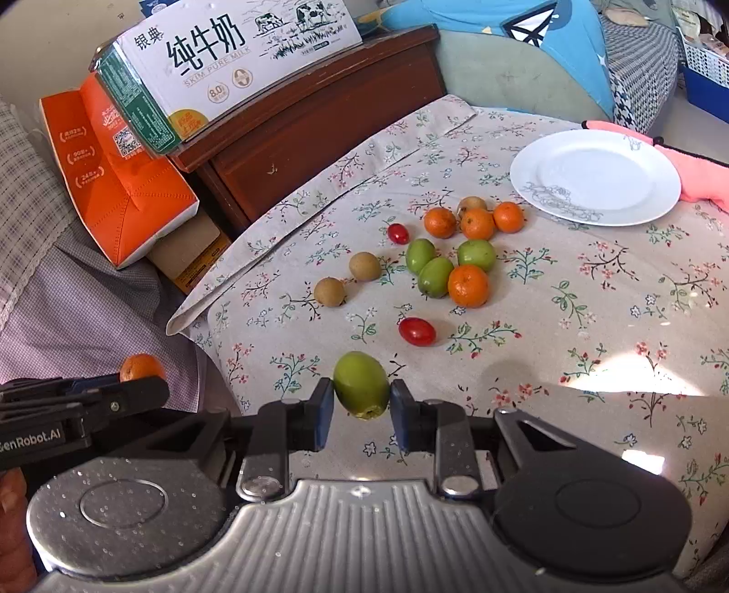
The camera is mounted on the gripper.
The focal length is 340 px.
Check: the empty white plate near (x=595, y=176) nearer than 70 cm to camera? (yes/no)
yes
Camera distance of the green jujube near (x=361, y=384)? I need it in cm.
13.7 cm
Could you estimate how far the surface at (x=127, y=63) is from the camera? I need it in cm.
28.4 cm
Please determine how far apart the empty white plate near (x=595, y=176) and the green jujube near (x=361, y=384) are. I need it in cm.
35.9 cm
